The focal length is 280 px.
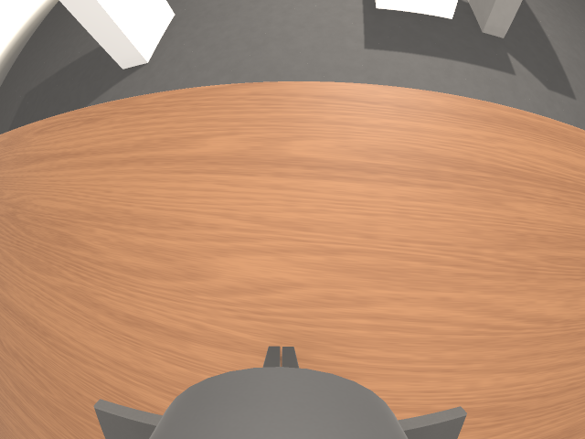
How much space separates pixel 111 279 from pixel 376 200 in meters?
0.19

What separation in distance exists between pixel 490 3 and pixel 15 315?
6.050 ft

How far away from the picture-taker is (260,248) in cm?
16.7

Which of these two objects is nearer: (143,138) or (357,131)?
(357,131)

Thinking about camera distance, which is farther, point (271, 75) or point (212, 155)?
point (271, 75)

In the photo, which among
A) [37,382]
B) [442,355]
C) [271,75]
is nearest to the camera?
[442,355]

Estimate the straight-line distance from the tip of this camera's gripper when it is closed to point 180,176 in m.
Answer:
0.14

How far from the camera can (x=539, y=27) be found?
0.98 m

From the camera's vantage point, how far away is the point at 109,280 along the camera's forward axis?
7.08 inches

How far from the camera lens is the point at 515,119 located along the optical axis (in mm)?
159

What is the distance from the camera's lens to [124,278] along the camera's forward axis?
0.18m

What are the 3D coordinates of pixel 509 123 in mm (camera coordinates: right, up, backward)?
(162, 71, -159)

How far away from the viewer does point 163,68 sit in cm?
124.8

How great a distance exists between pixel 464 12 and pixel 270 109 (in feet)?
5.54

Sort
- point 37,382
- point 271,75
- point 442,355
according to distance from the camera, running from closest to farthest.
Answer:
point 442,355
point 37,382
point 271,75

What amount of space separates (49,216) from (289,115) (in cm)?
24.9

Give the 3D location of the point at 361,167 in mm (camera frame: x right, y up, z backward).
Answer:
(43, 32, -169)

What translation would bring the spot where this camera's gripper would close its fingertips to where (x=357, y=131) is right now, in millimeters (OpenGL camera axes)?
(49, 133, -28)

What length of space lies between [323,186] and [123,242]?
150mm

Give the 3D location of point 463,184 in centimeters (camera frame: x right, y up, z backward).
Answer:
(10.9, 2.2, -15.6)

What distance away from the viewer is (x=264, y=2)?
126.4 centimetres

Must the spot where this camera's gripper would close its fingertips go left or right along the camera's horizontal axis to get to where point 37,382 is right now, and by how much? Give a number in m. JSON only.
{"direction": "left", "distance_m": 0.254}

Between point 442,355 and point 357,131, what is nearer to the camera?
point 442,355

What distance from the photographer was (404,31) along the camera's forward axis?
1.07m

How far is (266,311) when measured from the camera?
0.16m

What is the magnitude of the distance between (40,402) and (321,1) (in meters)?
1.76
